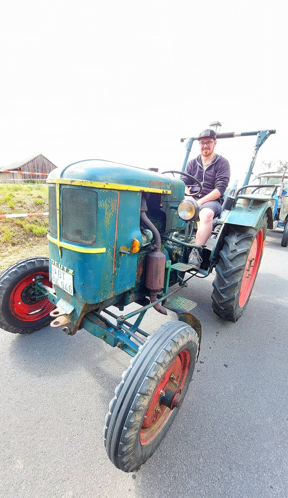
Tell me if the exhaust pipe is wider than 0.05 metres. (Y/N)
Y
i need the depth for the front wheel at <150, 396>
Give it in meters. Number only.
1.17
Which object is longer along its longest side, the front wheel at <150, 396> or the red wheel rim at <161, 418>?
front wheel
